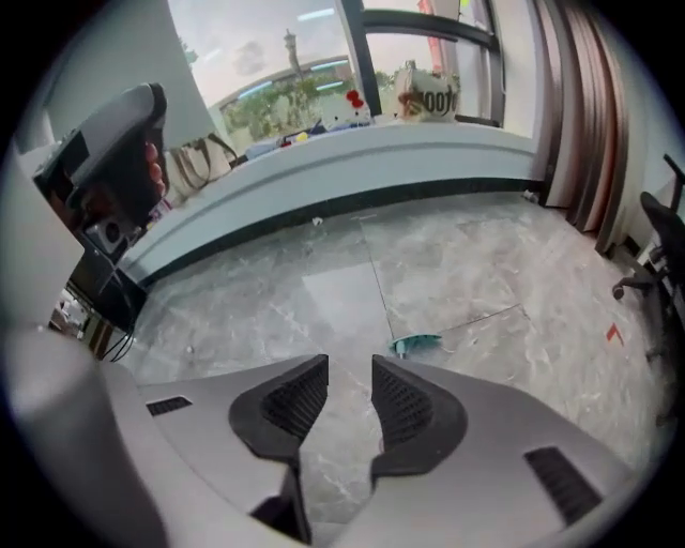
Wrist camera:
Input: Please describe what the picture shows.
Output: The picture shows a fisheye view of a room with a grey marbled floor, a small teal object lying on it, a ledge holding bags beneath a window, and gripper jaws in the foreground.
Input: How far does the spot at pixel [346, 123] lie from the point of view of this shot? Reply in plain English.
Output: It's about 617 millimeters away.
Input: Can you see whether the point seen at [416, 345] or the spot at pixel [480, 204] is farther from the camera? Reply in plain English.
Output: The farther one is the spot at pixel [480, 204].
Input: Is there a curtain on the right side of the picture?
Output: Yes, there is.
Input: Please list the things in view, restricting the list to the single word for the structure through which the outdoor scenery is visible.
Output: Window
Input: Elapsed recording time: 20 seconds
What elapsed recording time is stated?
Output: The stated elapsed recording time is 20 seconds.
